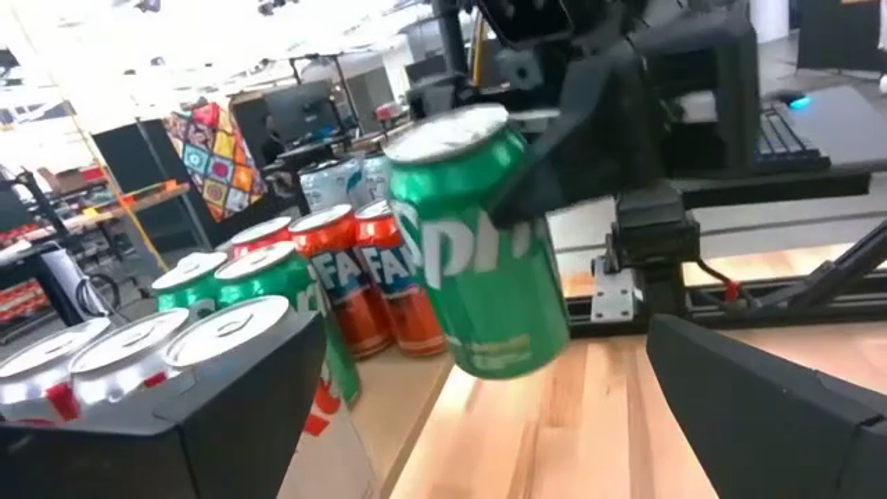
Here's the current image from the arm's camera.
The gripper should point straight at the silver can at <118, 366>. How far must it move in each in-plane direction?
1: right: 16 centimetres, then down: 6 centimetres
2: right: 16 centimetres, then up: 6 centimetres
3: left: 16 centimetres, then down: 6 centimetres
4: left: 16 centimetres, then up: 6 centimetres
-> 3
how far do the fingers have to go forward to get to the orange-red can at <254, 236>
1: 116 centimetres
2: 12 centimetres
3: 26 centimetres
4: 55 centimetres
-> 3
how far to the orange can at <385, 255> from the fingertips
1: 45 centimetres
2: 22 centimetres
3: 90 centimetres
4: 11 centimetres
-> 2
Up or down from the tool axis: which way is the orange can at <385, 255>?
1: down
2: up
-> 1
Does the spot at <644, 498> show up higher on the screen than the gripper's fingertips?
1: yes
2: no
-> 2
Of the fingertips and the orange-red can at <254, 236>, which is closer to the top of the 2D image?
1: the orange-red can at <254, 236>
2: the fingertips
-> 1
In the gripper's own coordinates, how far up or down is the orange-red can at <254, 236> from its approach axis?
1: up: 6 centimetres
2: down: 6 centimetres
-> 2
